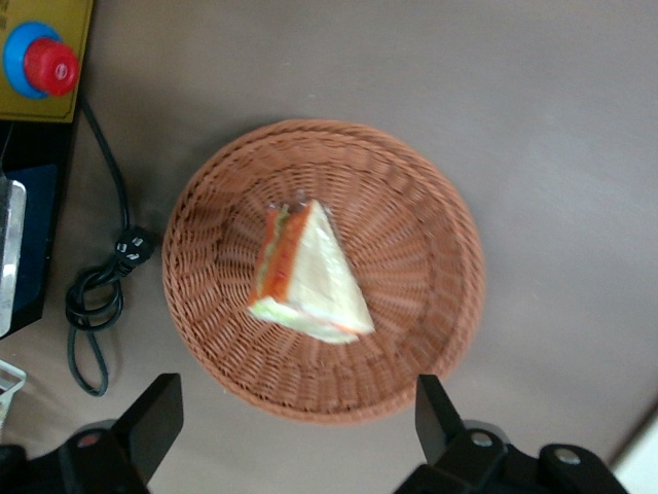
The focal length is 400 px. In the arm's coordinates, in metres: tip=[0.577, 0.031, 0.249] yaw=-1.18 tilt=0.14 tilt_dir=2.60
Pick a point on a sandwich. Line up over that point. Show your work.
Sandwich: at (308, 272)
Spot straight below the gripper: (342, 256)
Offset right in the image ~ -0.023 m
Offset up in the image ~ 0.000 m
Image right, in the arm's axes = (cos(yaw), sin(yaw)) = (cos(-1.18), sin(-1.18)) = (0.381, -0.925)
Image up, in the arm's axes = (-sin(yaw), cos(yaw)) = (0.925, 0.381)
Move = offset right * image right + offset up * image up = -0.023 * (0.381, -0.925) + 0.000 * (0.925, 0.381) = (-0.009, 0.021) m
Goal = tip + move = (0.577, 0.031) + (-0.009, 0.021) = (0.568, 0.052) m
Distance to move = sqrt((-0.009)**2 + 0.021**2) = 0.023 m
Lined up before the move (within 0.02 m)? 0.023 >= 0.02, so no
